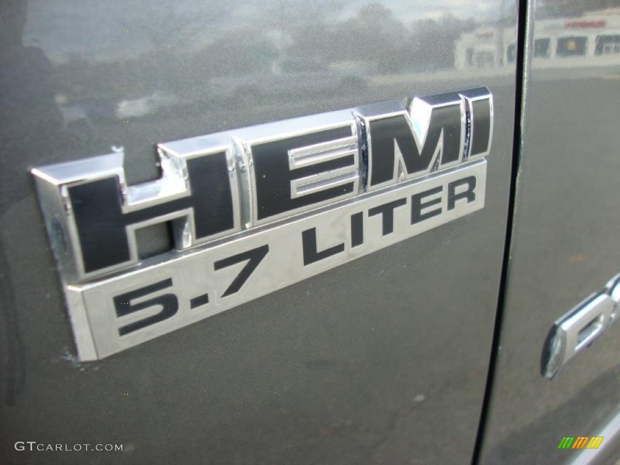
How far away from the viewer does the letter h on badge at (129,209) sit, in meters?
0.220 m
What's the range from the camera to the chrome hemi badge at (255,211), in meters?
0.241 m
